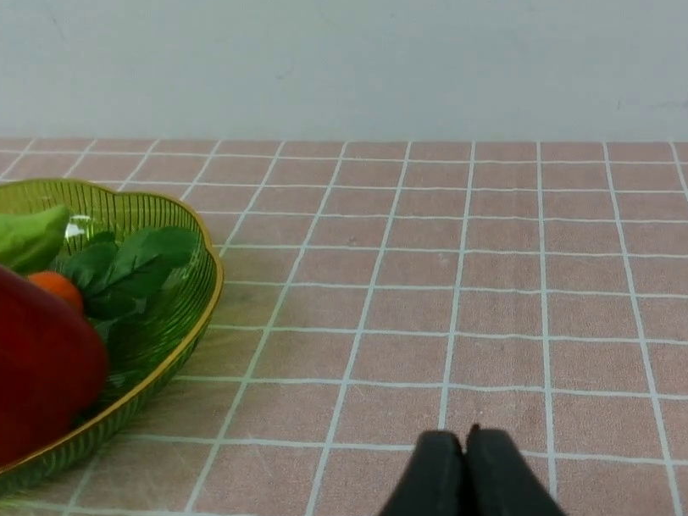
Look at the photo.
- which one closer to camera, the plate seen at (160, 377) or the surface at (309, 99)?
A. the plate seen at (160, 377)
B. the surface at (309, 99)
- A
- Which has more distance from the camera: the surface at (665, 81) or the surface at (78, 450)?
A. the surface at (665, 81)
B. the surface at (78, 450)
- A
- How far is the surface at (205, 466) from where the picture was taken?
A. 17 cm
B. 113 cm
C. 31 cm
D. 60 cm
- C
